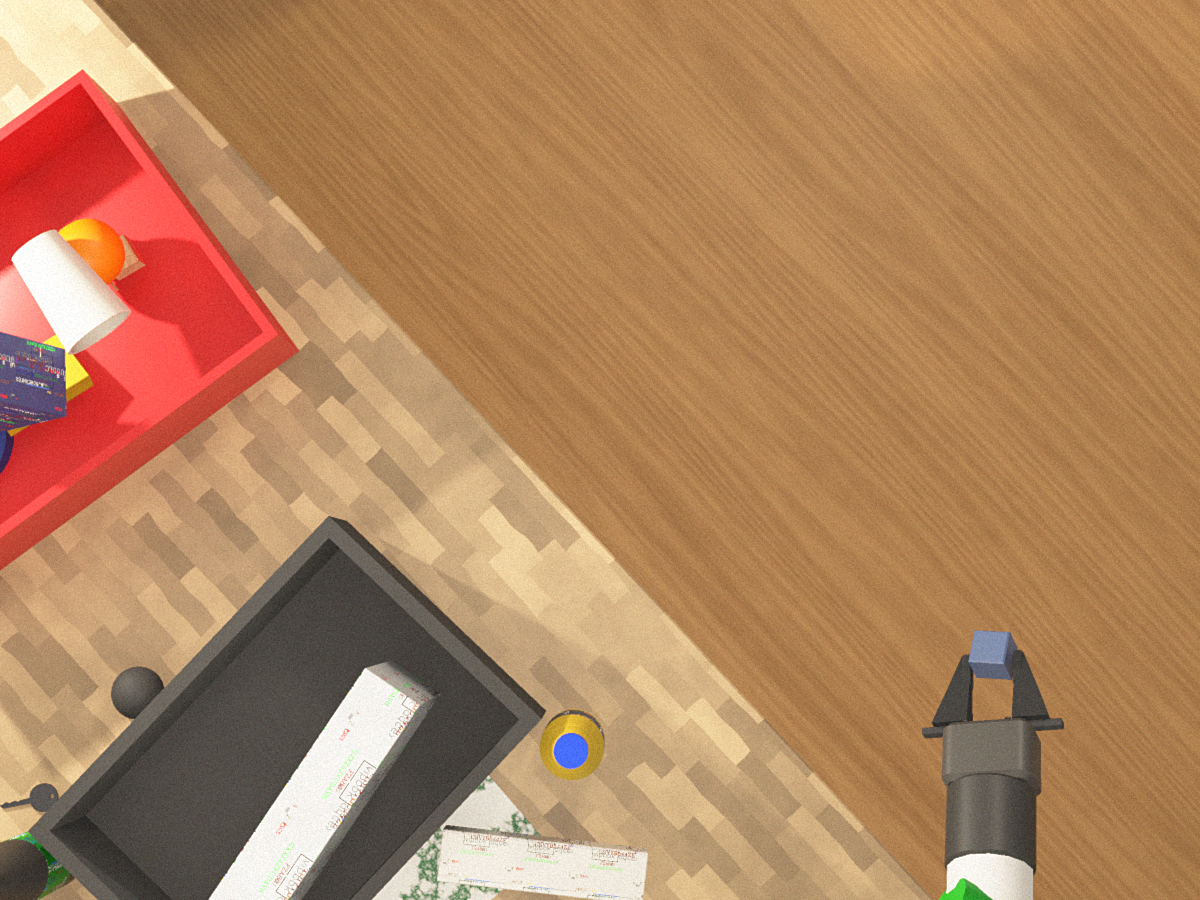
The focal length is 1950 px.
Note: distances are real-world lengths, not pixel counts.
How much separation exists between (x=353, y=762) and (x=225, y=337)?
460mm

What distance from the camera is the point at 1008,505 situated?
2606mm

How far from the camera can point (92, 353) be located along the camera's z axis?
1851mm

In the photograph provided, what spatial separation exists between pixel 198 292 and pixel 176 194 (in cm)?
12.5

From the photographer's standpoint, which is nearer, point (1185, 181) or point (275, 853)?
point (275, 853)

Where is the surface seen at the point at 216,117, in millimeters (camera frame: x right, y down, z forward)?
(-523, -453, 2653)

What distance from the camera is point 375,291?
8.642ft

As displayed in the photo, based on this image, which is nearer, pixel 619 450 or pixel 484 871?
pixel 484 871

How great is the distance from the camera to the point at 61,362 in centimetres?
172.9

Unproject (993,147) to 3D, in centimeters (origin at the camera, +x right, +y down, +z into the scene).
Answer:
(53.4, -41.1, 264.2)

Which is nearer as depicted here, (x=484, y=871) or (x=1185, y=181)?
(x=484, y=871)

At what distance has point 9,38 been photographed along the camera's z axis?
1877 millimetres

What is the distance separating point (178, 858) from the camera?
5.958 feet

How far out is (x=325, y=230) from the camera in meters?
2.641

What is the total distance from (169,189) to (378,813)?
0.605 meters

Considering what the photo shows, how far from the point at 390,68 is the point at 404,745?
1.174 m

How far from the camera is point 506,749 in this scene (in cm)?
170.5
